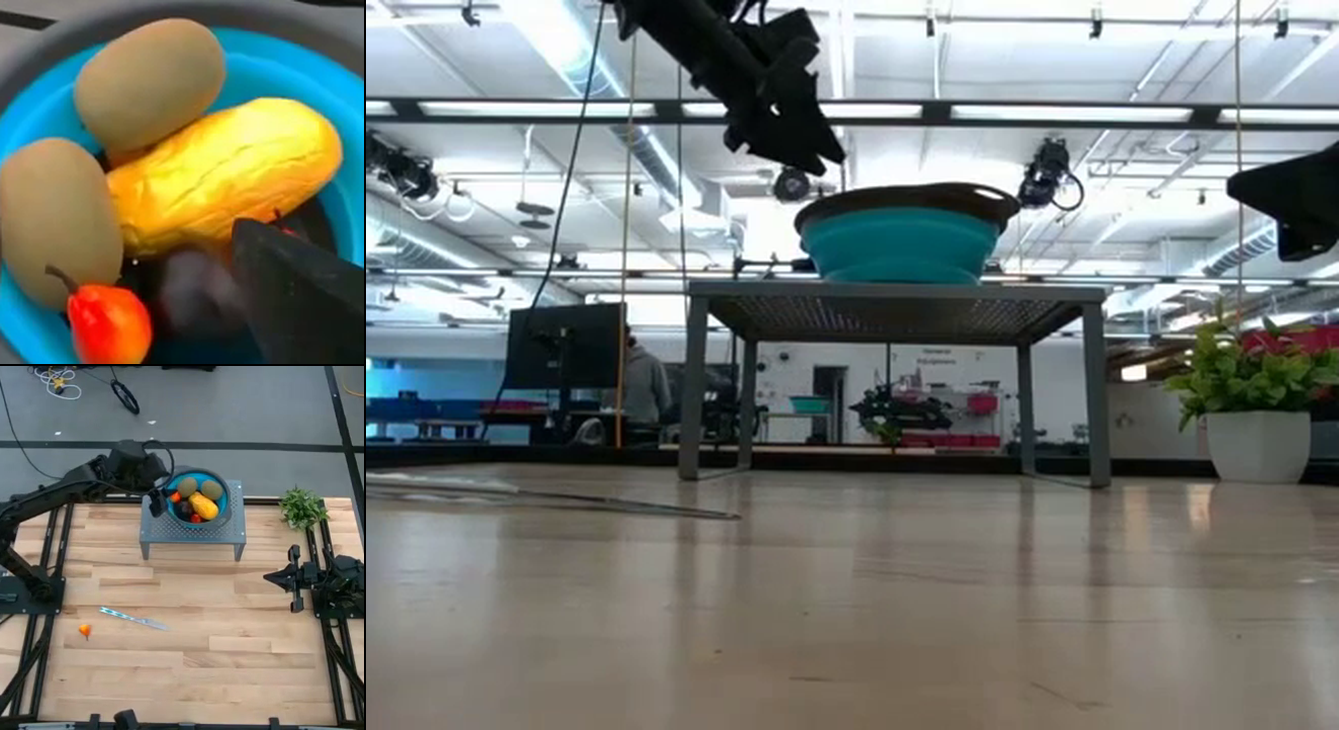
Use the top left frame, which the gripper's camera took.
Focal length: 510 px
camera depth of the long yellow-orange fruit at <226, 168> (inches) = 9
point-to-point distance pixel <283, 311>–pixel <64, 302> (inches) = 4
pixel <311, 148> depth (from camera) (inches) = 9
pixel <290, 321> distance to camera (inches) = 4
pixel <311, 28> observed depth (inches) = 9
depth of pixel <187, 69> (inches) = 9
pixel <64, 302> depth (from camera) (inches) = 7
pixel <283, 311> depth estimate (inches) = 4
